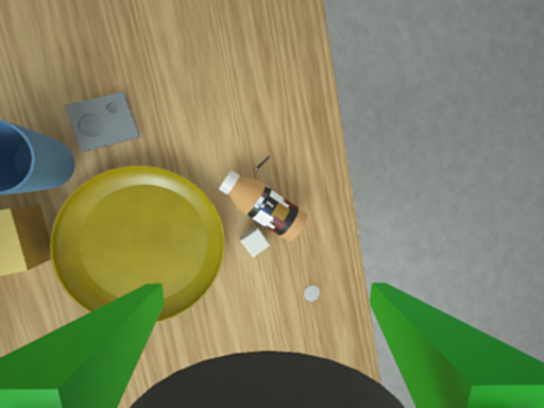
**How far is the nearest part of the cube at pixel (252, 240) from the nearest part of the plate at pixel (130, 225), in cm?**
2

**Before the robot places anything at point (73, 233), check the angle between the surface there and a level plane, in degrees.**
23

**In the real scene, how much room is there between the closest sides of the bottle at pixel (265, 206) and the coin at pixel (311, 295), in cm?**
9

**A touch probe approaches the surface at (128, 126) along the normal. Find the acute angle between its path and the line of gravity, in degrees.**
1

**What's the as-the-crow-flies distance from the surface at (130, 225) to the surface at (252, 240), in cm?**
16

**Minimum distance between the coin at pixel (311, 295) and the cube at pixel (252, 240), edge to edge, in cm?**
10

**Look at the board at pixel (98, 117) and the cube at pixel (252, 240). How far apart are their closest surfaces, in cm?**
19

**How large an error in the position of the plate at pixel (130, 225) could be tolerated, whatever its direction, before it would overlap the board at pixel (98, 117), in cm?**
3

